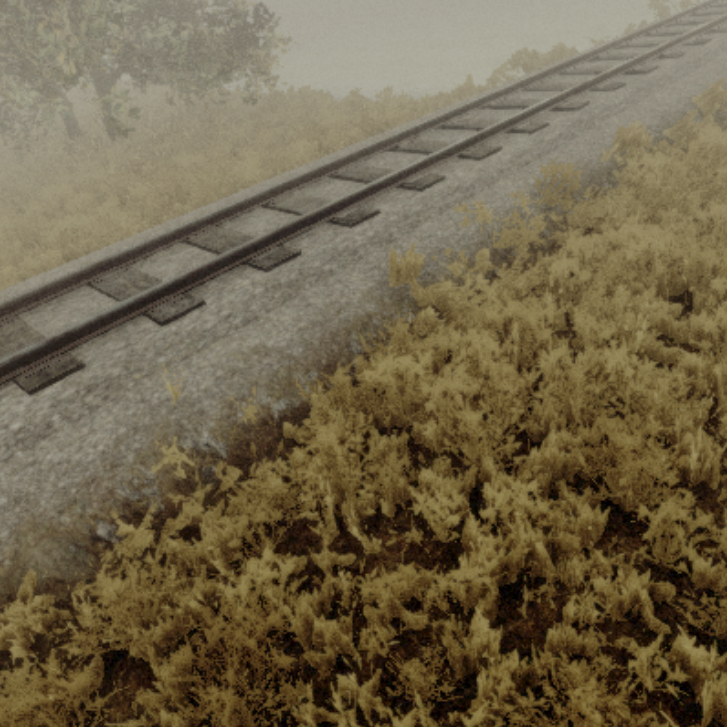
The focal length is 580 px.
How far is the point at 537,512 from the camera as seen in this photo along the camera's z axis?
387cm

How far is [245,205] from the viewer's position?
8.80 meters

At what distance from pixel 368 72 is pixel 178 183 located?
15538 mm

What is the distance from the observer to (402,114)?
45.7 ft

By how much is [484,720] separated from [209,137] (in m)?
14.5

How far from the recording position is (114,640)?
145 inches

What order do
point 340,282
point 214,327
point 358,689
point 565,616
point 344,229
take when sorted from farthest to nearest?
point 344,229, point 340,282, point 214,327, point 565,616, point 358,689

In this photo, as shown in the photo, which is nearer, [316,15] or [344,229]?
[344,229]

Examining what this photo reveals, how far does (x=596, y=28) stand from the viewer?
26.2 metres

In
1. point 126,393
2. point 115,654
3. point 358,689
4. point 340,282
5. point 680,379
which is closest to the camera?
point 358,689

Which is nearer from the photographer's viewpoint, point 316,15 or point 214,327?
point 214,327

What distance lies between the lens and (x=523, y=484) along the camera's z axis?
3872mm

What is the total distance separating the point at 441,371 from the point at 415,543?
1.63 meters

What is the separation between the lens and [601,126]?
9985 mm

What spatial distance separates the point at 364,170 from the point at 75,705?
8.17 m

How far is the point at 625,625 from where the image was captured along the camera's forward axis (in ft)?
11.3

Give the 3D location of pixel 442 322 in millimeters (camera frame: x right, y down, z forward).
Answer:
(828, -421, 6020)

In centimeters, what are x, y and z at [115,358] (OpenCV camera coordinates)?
(-245, -4, 589)

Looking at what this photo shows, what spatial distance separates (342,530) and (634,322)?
11.0 ft

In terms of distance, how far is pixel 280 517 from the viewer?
429cm

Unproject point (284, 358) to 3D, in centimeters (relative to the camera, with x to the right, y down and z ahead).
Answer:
(-76, -4, 569)

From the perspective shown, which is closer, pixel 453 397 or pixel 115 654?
pixel 115 654

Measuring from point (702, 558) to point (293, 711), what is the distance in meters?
2.63
